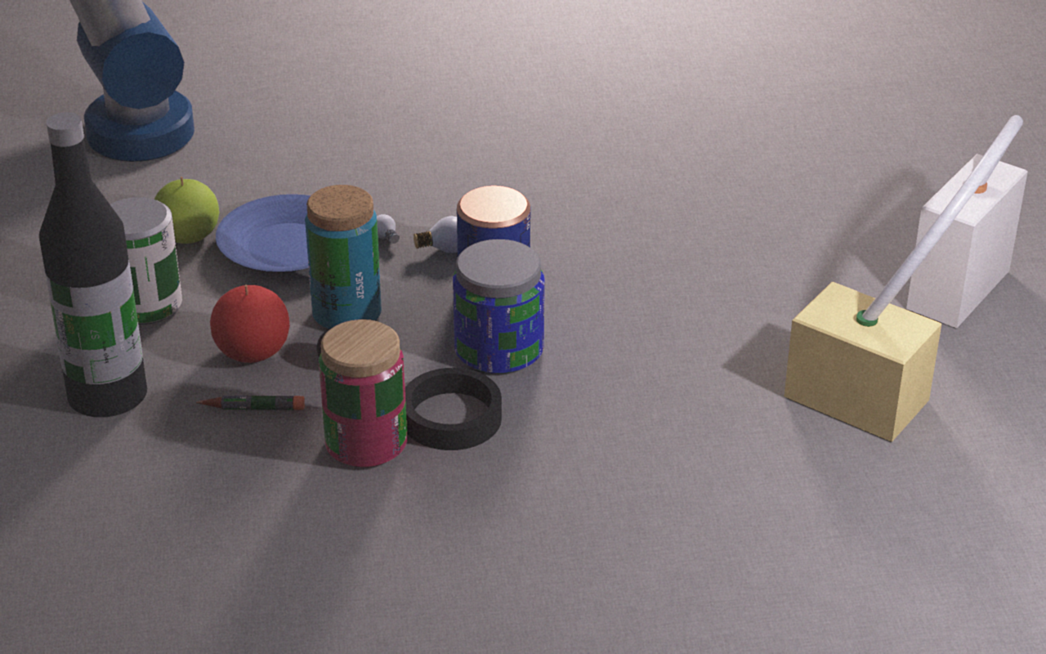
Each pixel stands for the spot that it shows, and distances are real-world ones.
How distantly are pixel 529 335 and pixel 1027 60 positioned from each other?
2.904 ft

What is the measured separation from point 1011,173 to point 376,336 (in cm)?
67.8

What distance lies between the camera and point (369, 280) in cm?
190.2

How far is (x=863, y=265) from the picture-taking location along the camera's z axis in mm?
2028

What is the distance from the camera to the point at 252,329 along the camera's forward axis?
184.5 centimetres

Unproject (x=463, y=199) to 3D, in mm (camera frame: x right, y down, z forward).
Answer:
(-59, -127, 1926)

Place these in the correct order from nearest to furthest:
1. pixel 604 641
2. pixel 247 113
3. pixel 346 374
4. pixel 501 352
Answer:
pixel 604 641 < pixel 346 374 < pixel 501 352 < pixel 247 113

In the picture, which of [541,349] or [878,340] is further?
[541,349]

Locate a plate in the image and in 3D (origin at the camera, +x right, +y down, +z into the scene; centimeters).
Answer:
(266, 234), at (-27.5, -10.0, 206.6)

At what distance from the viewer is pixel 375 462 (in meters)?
1.75

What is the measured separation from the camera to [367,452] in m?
1.75

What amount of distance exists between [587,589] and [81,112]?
38.94 inches

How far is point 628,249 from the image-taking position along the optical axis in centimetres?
205.1

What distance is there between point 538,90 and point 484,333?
567mm

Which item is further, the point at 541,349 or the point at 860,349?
the point at 541,349

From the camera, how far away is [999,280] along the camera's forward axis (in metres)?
2.00

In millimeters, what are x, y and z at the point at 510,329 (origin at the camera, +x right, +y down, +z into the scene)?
(-12, 3, 1840)

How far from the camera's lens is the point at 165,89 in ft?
7.09

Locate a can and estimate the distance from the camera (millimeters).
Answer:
(151, 257), 1894 millimeters
